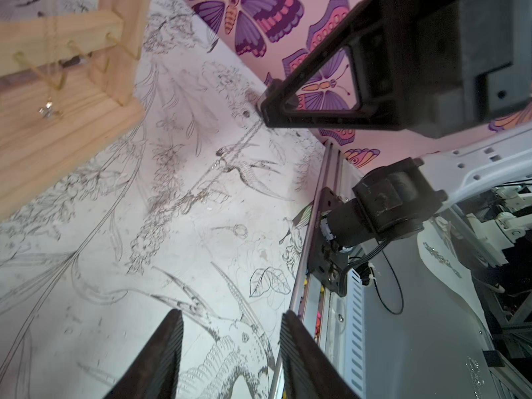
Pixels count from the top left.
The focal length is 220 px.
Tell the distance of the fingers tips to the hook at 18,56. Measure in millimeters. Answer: about 195 millimeters
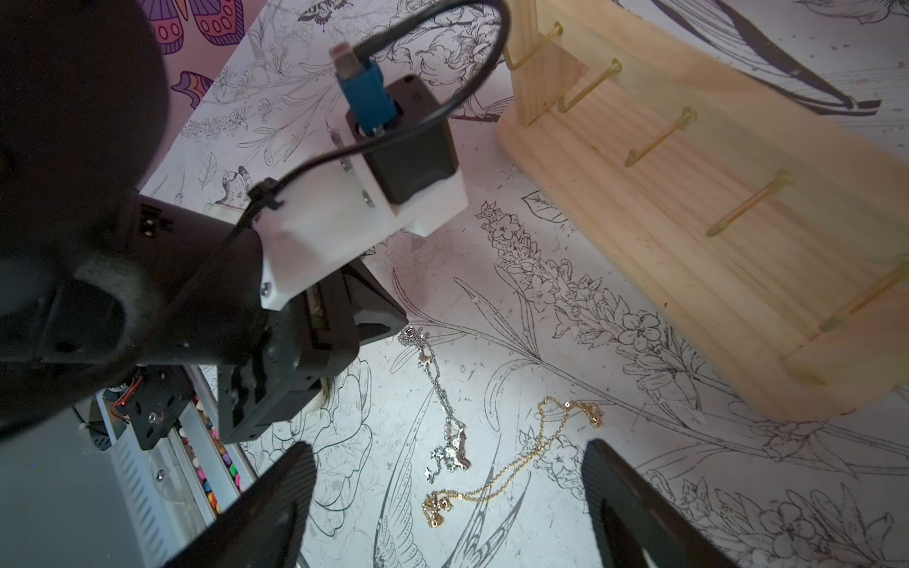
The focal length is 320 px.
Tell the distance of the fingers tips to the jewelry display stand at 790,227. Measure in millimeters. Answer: about 210 millimeters
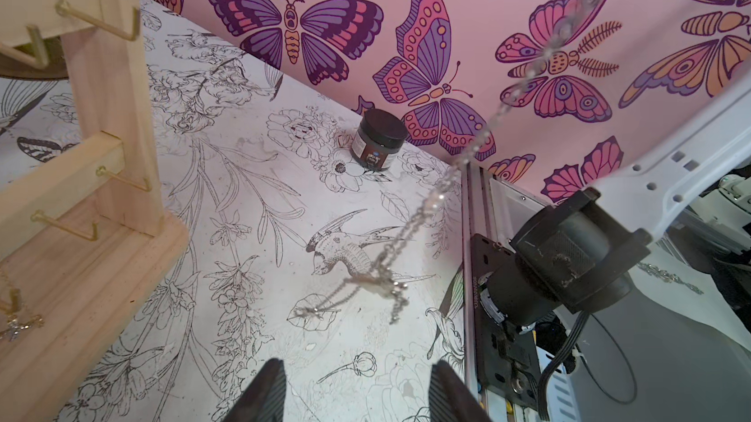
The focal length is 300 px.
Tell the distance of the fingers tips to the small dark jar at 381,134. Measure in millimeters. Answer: about 354 millimeters
